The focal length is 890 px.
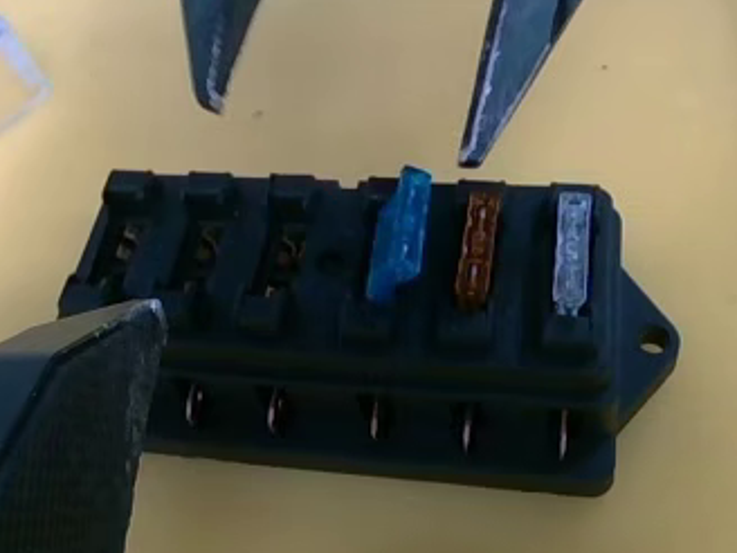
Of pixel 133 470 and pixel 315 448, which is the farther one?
pixel 315 448

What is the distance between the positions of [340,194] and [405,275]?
2.1 cm

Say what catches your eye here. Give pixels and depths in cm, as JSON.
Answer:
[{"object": "grey fuse", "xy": [571, 250], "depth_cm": 12.7}, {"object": "blue fuse", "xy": [401, 232], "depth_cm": 13.2}, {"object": "orange-brown fuse", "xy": [481, 241], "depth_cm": 13.0}]

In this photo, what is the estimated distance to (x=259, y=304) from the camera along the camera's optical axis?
0.436 ft

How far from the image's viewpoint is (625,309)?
0.477 feet

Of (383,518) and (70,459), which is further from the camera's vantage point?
(383,518)

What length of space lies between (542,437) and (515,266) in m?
0.026

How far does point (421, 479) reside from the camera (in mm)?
142

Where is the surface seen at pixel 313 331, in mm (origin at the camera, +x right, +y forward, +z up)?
(-9, 132, -8)

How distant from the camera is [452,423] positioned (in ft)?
0.446

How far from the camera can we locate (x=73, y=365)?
7.7 centimetres

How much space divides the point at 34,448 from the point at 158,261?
0.076 m

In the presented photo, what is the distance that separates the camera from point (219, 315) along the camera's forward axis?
0.447 ft

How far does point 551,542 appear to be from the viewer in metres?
0.137

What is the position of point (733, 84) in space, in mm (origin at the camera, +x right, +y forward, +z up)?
(73, 174, 39)

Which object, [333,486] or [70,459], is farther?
[333,486]

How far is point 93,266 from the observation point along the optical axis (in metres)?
0.145

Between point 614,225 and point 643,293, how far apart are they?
0.81 inches
